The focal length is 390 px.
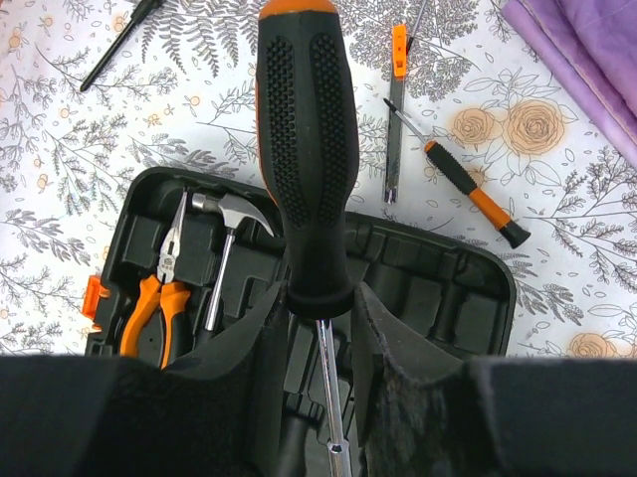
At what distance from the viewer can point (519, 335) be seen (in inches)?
10.74

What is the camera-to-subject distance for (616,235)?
0.852 ft

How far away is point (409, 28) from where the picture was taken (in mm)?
290

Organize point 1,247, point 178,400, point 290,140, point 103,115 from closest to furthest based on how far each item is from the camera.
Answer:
1. point 178,400
2. point 290,140
3. point 103,115
4. point 1,247

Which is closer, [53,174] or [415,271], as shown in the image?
[415,271]

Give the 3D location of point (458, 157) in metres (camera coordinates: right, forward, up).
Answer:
(0.099, 0.282, 0.062)

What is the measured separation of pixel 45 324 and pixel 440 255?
361 millimetres

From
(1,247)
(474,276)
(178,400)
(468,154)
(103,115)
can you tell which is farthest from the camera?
(1,247)

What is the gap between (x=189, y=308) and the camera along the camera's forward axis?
0.313m

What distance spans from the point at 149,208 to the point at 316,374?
0.614 feet

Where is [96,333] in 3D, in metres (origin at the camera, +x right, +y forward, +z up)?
(-0.183, 0.313, -0.074)

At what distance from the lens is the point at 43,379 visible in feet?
0.107

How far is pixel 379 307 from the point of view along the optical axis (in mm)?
113

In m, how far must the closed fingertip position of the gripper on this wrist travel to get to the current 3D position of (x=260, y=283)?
0.147

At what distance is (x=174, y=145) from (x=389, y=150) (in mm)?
182

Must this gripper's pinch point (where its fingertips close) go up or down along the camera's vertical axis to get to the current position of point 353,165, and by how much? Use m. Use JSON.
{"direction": "up", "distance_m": 0.041}

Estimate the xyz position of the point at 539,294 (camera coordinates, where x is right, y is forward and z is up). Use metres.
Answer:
(0.152, 0.270, -0.036)

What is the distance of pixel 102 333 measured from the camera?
0.310 m

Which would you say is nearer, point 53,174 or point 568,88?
point 568,88

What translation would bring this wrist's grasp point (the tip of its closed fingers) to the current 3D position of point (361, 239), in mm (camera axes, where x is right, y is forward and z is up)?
(30, 137, 21)

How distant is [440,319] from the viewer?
0.261 m

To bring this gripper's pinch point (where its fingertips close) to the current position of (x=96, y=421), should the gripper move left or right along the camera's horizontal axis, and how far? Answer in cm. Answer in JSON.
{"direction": "left", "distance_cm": 1.7}

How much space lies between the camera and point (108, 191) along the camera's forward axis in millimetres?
347

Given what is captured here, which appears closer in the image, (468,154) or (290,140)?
(290,140)

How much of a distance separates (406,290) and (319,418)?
4.54 inches

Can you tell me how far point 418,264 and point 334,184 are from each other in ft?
0.584

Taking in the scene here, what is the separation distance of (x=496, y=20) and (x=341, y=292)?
25.9 centimetres
